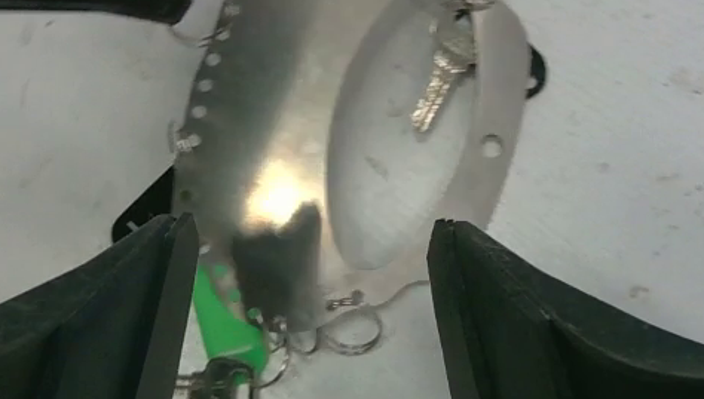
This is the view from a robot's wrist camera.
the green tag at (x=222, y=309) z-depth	236 millimetres
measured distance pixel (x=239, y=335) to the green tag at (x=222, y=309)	13 millimetres
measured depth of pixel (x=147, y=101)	269 millimetres
